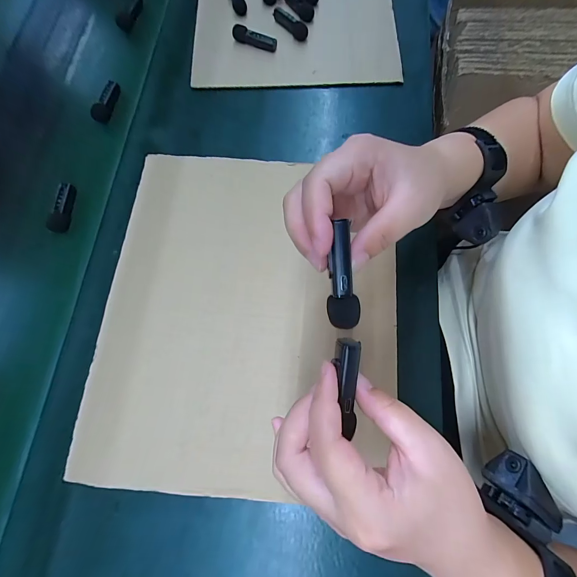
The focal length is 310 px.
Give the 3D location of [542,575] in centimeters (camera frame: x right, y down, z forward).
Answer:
(15.6, 17.5, 18.1)

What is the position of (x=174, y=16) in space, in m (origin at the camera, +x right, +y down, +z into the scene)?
(-0.167, -0.407, 0.473)

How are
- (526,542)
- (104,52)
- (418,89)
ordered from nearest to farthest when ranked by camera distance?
1. (526,542)
2. (418,89)
3. (104,52)

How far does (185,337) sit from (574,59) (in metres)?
0.792

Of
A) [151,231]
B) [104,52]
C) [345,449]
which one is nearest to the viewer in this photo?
[345,449]

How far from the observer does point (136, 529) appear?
30.5 cm

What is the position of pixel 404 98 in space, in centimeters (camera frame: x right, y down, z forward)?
(16.8, -27.2, 42.8)

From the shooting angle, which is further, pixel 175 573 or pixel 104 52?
pixel 104 52

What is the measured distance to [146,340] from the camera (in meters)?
0.327

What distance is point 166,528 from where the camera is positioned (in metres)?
0.302

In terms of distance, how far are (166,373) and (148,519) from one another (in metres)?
0.132

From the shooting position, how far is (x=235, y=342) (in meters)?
0.322

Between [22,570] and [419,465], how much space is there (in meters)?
0.367

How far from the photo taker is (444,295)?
1.169 feet

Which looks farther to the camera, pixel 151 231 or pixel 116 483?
pixel 151 231

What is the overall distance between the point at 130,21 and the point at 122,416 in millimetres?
568

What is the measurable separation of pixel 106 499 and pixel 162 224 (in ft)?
0.905

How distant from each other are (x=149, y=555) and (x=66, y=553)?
7.4 centimetres

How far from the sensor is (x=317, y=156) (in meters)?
0.400

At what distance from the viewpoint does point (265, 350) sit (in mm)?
317

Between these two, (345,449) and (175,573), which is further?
(175,573)

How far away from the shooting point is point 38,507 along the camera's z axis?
312 mm

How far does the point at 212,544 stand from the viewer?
29.7 centimetres
